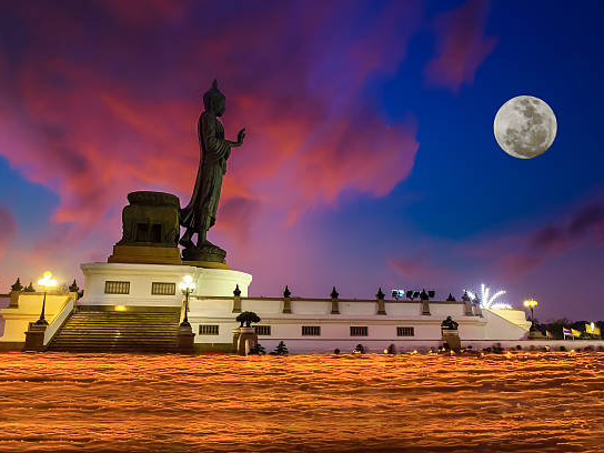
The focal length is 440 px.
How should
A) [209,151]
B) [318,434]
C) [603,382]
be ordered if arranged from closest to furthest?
[318,434], [603,382], [209,151]

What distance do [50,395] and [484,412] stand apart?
1016cm

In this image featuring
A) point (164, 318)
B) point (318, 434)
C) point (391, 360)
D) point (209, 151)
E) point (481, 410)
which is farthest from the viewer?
point (209, 151)

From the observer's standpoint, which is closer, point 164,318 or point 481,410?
point 481,410

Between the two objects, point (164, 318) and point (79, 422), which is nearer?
point (79, 422)

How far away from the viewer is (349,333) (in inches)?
1257

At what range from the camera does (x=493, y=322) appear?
116 feet

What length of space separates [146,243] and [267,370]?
2074 cm

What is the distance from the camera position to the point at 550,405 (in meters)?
10.5

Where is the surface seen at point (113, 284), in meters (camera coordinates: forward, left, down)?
(31.69, 13.61, 4.23)

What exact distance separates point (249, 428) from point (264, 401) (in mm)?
2661

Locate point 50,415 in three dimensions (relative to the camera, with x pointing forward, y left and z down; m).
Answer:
(8.69, 5.01, 3.77)

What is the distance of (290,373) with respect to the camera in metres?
16.0

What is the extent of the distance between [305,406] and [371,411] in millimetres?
1482

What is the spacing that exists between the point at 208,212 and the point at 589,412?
1330 inches

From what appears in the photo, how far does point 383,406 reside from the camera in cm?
1005

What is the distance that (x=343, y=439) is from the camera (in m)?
7.33

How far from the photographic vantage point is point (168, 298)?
31770mm

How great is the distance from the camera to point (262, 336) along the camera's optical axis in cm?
3057

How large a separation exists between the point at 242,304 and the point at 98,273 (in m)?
10.8

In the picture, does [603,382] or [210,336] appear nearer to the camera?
[603,382]

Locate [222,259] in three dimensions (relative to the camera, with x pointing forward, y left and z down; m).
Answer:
(38.79, 6.99, 2.89)

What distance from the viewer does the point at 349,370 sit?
17.3m
